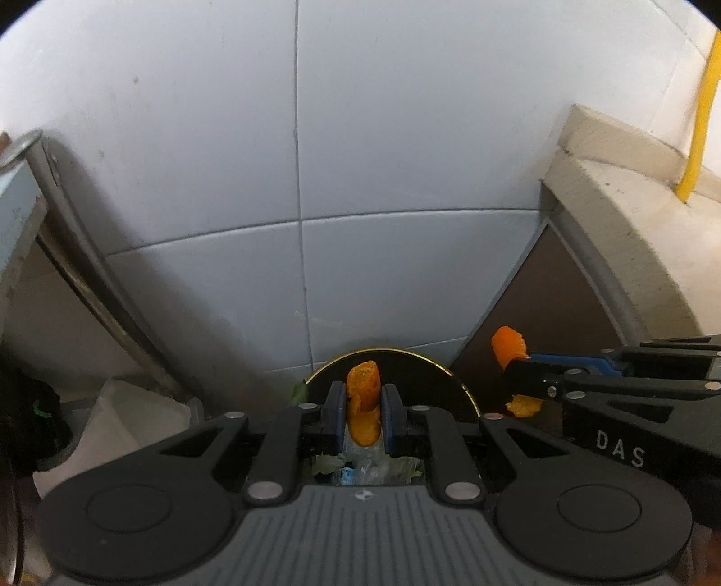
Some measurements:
**Question:** Okay, how far behind the spot at (445, 452) does the spot at (505, 287) sit? Use centimeters. Digits only.
**Answer:** 29

**Question:** Distance between the spot at (169, 103) and the spot at (367, 268) please
Use centimeters. Digits only.
**Answer:** 21

**Question:** Given the spot at (505, 273) and the spot at (160, 150), return the one farther from the camera.
**Answer:** spot at (505, 273)

